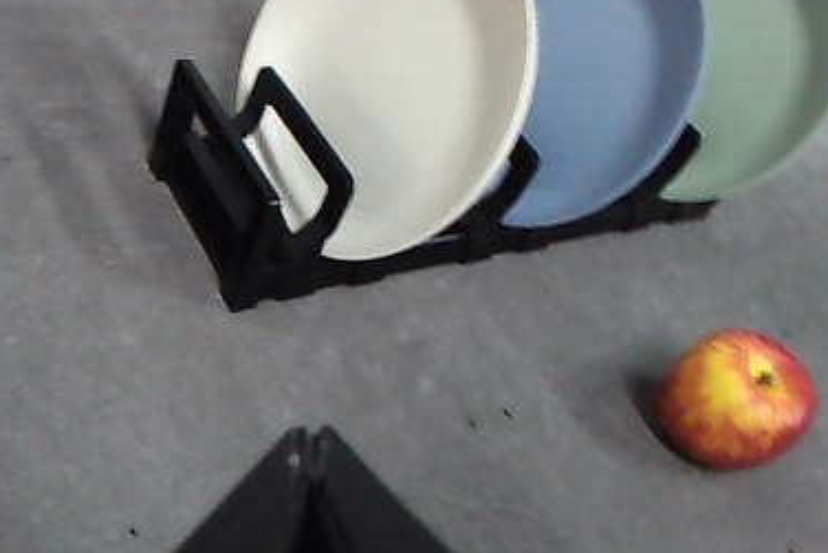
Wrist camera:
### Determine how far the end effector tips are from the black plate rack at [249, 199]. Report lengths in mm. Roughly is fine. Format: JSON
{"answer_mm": 405}

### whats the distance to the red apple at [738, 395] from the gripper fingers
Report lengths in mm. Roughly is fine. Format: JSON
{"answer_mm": 447}

